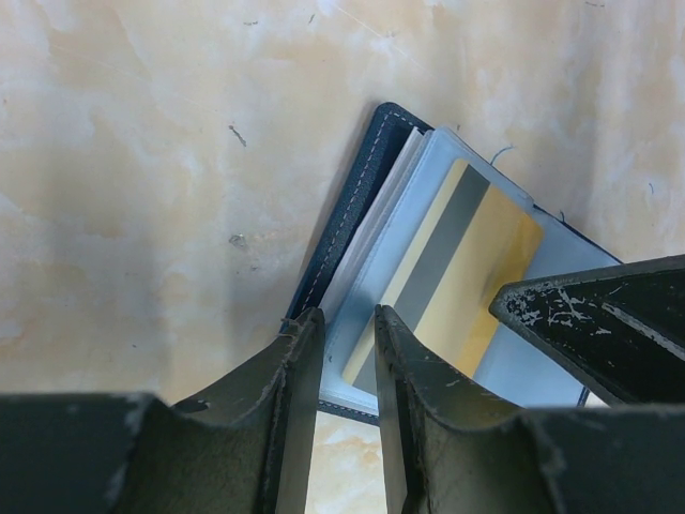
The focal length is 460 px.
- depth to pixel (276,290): 13.4 cm
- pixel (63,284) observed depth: 11.0 cm
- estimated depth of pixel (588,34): 17.2 cm
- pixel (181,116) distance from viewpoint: 11.6 cm
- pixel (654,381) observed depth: 12.9 cm
